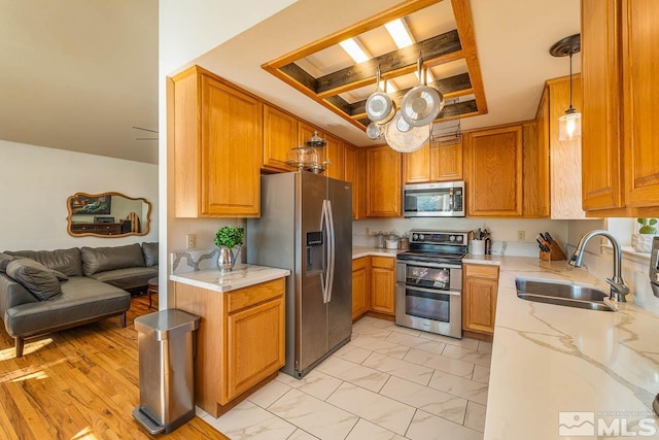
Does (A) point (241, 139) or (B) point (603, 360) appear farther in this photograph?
(A) point (241, 139)

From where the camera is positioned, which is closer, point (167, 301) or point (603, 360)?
point (603, 360)

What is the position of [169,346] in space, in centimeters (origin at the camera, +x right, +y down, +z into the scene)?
(-99, 78, 169)

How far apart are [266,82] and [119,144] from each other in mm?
3868

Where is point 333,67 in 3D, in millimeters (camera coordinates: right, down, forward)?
(27, -1155, 2070)

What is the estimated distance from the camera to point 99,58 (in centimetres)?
236

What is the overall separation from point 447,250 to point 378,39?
8.37 ft

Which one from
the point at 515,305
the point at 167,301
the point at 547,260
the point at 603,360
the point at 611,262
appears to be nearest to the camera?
the point at 603,360

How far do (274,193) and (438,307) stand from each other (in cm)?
219

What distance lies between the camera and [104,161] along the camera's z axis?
512cm

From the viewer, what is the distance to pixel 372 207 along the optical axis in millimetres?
3820

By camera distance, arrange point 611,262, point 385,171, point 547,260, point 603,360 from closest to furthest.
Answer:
point 603,360, point 611,262, point 547,260, point 385,171

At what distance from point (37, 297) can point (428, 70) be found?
440cm

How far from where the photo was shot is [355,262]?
3270 mm

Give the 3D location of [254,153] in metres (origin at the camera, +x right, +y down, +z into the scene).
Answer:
(-0.63, -0.57, 2.31)

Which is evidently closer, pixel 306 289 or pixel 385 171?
pixel 306 289

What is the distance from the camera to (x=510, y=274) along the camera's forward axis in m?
2.18

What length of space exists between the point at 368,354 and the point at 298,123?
239 cm

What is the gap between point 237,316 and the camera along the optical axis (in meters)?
1.84

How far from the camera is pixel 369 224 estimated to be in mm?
4215

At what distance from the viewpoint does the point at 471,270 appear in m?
2.88

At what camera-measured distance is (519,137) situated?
2891 mm

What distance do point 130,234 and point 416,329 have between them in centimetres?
554
